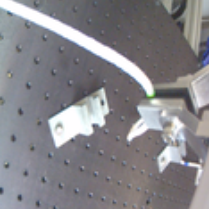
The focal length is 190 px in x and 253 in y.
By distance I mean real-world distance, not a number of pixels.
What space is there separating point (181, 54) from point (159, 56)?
8.7 centimetres

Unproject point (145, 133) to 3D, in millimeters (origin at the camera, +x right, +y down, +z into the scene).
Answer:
(72, 38, 322)

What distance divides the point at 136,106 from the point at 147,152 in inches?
2.71

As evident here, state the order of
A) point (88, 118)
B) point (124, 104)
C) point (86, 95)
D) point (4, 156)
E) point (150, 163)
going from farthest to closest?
point (150, 163)
point (124, 104)
point (86, 95)
point (88, 118)
point (4, 156)

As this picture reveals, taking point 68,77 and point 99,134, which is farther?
point 99,134

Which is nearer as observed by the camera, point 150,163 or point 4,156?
point 4,156

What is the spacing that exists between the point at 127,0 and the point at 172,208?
0.337m

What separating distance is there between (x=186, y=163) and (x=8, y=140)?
1.218 feet

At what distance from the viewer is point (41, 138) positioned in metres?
0.214

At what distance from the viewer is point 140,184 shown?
0.315 meters

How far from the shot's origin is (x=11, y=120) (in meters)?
0.192

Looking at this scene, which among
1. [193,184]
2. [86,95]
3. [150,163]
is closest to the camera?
[86,95]

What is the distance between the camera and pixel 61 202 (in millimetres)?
227

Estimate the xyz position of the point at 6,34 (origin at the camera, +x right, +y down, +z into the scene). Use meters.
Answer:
(-0.110, -0.059, 0.187)

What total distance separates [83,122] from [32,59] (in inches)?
3.23

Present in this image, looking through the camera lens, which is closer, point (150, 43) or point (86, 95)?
point (86, 95)

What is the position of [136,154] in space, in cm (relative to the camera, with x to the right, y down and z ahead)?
(5.4, 6.3, 30.9)

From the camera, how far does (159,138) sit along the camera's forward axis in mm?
347

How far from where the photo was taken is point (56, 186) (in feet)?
0.732

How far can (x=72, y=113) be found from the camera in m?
0.235

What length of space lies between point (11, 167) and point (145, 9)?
0.954 ft

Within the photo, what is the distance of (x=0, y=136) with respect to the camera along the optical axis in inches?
7.25

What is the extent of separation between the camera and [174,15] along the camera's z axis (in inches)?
40.13
